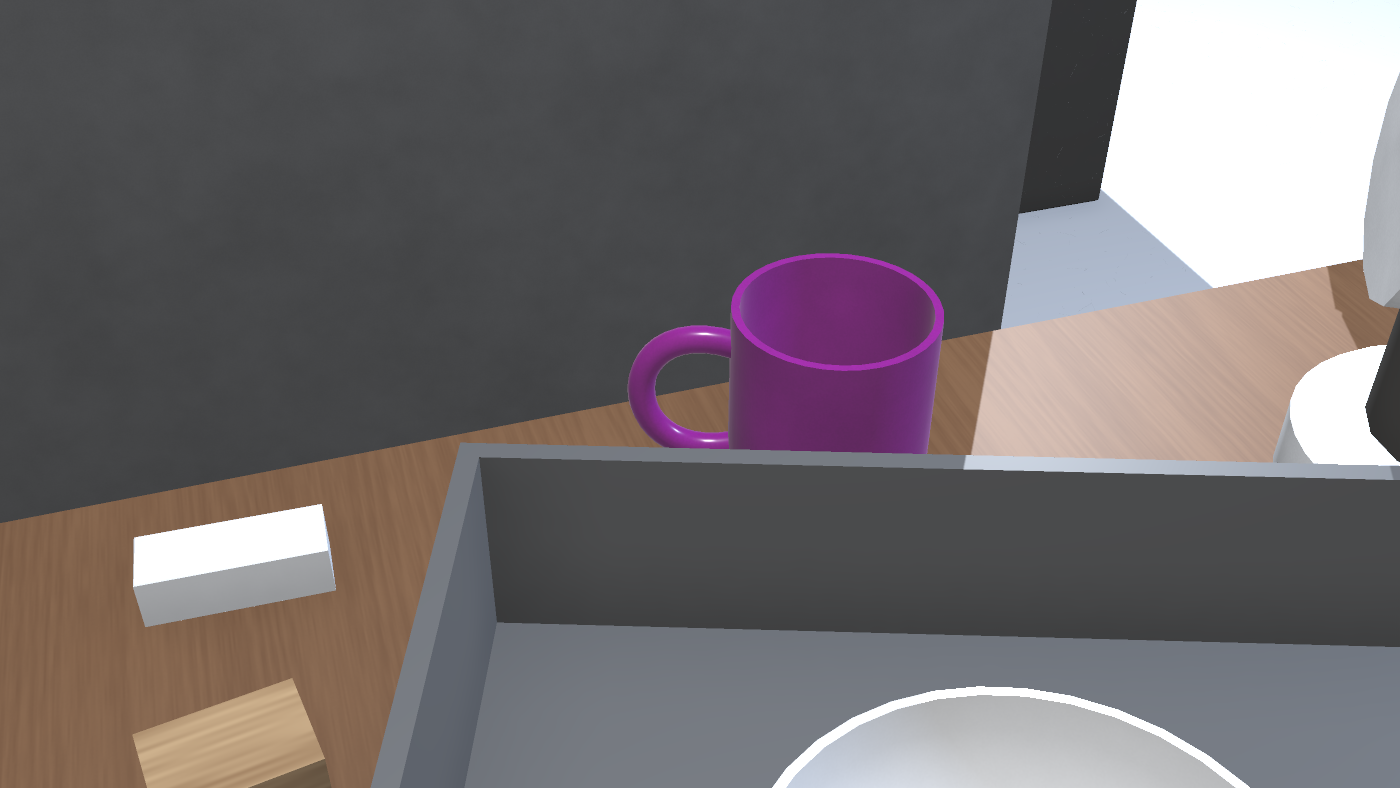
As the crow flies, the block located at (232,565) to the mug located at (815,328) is 225 mm.
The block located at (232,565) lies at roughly 490 mm from the camera.
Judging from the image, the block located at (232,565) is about 64 mm long.
